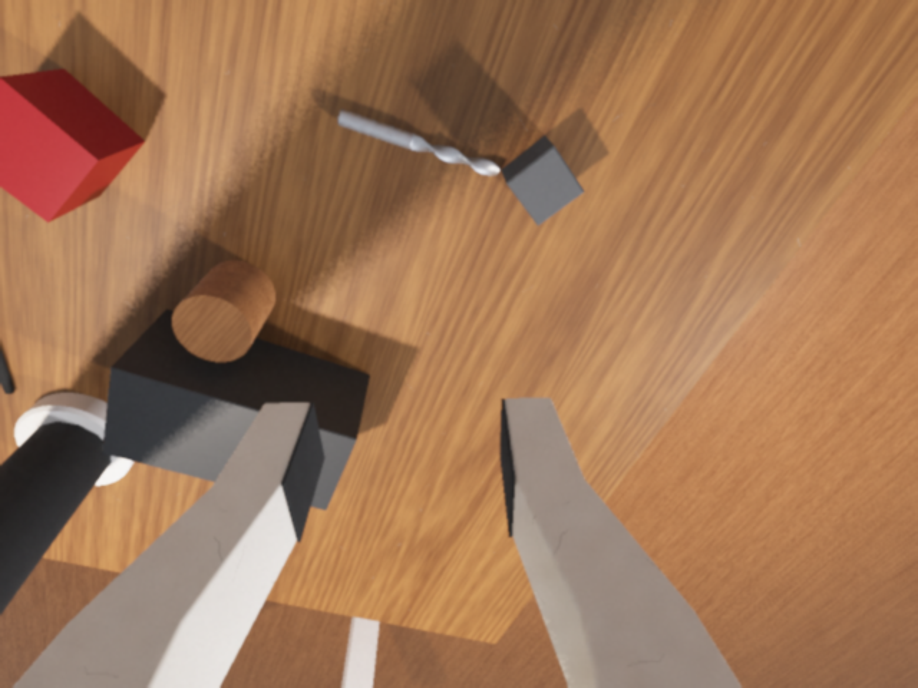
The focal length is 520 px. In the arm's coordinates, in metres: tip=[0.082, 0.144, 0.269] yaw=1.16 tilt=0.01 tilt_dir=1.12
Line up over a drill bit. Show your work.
Drill bit: at (412, 141)
Where the gripper would land: (432, 151)
Gap right in the image: about -0.013 m
Gap up in the image: about 0.006 m
Image right, in the arm's axes = (cos(yaw), sin(yaw)) = (cos(1.16), sin(1.16)) = (0.399, 0.917)
Image up, in the arm's axes = (-sin(yaw), cos(yaw)) = (-0.917, 0.399)
Move = gap right * image right + gap up * image up = -0.013 * (0.399, 0.917) + 0.006 * (-0.917, 0.399) = (-0.011, -0.010) m
New position = tip + move = (0.082, 0.144) + (-0.011, -0.010) = (0.071, 0.134) m
Length of the move = sqrt((-0.011)^2 + (-0.010)^2) = 0.015 m
Lined up before moving (within 0.02 m)? 0.015 < 0.02, so yes
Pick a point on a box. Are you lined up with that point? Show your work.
Box: at (220, 403)
Where the gripper would land: (432, 151)
Gap right in the image: about -0.145 m
Gap up in the image: about -0.141 m
Image right, in the arm's axes = (cos(yaw), sin(yaw)) = (cos(1.16), sin(1.16)) = (0.399, 0.917)
Image up, in the arm's axes = (-sin(yaw), cos(yaw)) = (-0.917, 0.399)
Move = gap right * image right + gap up * image up = -0.145 * (0.399, 0.917) + (-0.141) * (-0.917, 0.399) = (0.071, -0.189) m
New position = tip + move = (0.082, 0.144) + (0.071, -0.189) = (0.153, -0.045) m
Length of the move = sqrt(0.071^2 + (-0.189)^2) = 0.202 m
Lined up (within 0.02 m)? 0.202 >= 0.02, so no
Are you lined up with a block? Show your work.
Block: at (541, 181)
Where the gripper would land: (432, 151)
Gap right in the image: about 0.066 m
Gap up in the image: about -0.014 m
Image right, in the arm's axes = (cos(yaw), sin(yaw)) = (cos(1.16), sin(1.16)) = (0.399, 0.917)
Image up, in the arm's axes = (-sin(yaw), cos(yaw)) = (-0.917, 0.399)
Move = gap right * image right + gap up * image up = 0.066 * (0.399, 0.917) + (-0.014) * (-0.917, 0.399) = (0.039, 0.055) m
New position = tip + move = (0.082, 0.144) + (0.039, 0.055) = (0.121, 0.199) m
Length of the move = sqrt(0.039^2 + 0.055^2) = 0.067 m
Lined up (within 0.02 m)? 0.067 >= 0.02, so no
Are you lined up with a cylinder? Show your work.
Cylinder: at (224, 311)
Where the gripper would land: (432, 151)
Gap right in the image: about -0.136 m
Gap up in the image: about -0.084 m
Image right, in the arm's axes = (cos(yaw), sin(yaw)) = (cos(1.16), sin(1.16)) = (0.399, 0.917)
Image up, in the arm's axes = (-sin(yaw), cos(yaw)) = (-0.917, 0.399)
Move = gap right * image right + gap up * image up = -0.136 * (0.399, 0.917) + (-0.084) * (-0.917, 0.399) = (0.023, -0.158) m
New position = tip + move = (0.082, 0.144) + (0.023, -0.158) = (0.105, -0.014) m
Length of the move = sqrt(0.023^2 + (-0.158)^2) = 0.160 m
Lined up (within 0.02 m)? 0.160 >= 0.02, so no
